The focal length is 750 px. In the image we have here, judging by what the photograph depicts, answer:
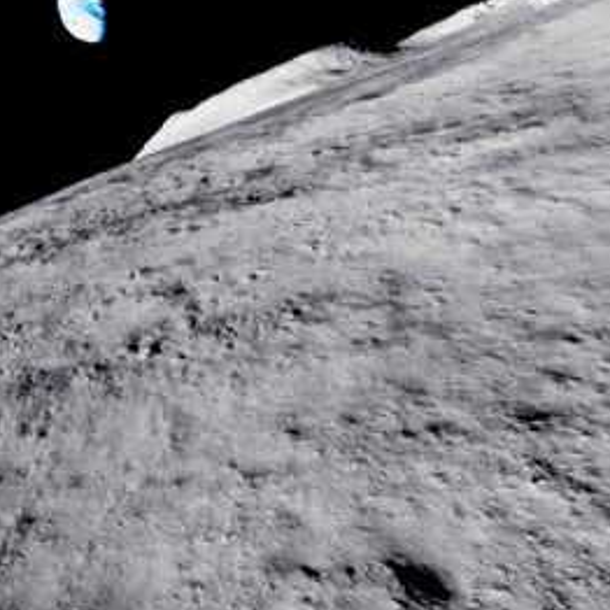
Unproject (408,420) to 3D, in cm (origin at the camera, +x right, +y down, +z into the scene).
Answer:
(157, 176, 1131)

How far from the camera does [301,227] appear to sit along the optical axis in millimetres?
22670

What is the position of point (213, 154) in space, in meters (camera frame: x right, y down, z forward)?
(-6.47, -10.46, 52.28)

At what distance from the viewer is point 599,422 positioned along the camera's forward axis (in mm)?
9836

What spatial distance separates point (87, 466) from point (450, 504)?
22.9ft

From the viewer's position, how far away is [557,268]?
14082mm

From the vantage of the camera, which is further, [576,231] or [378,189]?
[378,189]

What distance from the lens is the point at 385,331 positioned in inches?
561

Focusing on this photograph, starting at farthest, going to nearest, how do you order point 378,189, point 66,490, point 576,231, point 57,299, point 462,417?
point 57,299 → point 378,189 → point 576,231 → point 66,490 → point 462,417

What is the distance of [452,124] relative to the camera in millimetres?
27340

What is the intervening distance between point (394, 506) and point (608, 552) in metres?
2.70

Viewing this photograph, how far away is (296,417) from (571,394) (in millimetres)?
4387

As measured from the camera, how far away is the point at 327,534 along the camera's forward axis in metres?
9.59

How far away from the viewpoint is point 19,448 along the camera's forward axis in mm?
14994

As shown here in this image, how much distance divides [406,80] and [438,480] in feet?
133

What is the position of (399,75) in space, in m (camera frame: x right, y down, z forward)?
(6.66, -16.22, 53.37)

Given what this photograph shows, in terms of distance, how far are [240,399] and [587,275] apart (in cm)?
666

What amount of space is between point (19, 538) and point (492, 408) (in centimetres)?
771

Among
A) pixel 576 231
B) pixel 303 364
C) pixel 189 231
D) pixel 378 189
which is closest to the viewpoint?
pixel 303 364

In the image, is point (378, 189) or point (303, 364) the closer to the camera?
point (303, 364)

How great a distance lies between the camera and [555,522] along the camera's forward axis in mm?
8563

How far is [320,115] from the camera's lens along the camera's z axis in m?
48.6

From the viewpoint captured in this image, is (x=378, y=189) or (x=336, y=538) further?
(x=378, y=189)
